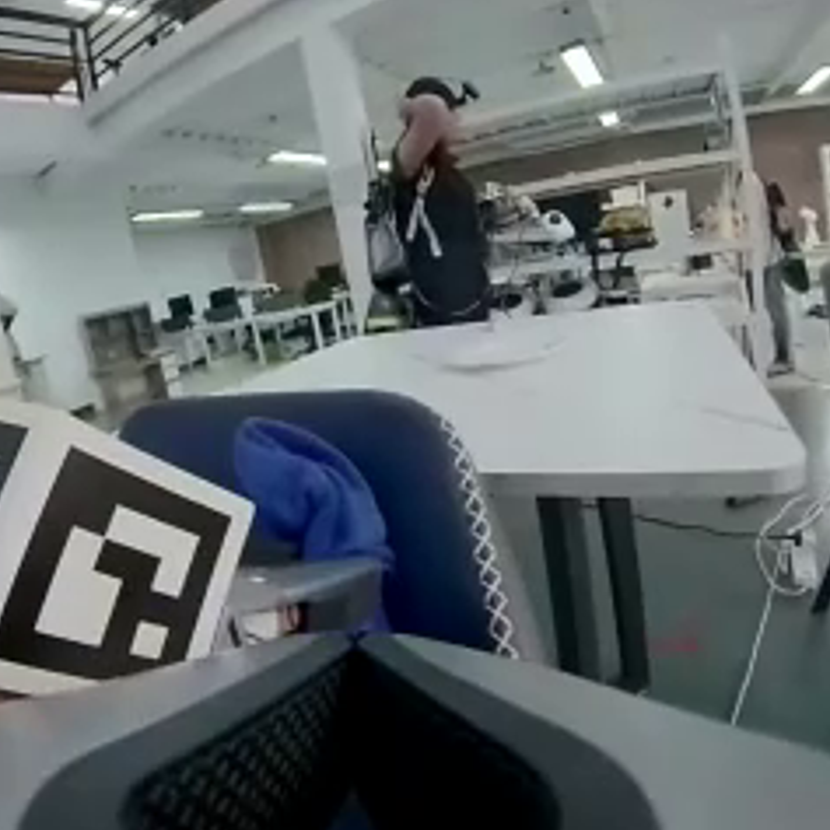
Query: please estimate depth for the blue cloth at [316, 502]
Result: 25.9 cm.
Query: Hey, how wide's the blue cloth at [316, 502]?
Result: 5.3 cm.
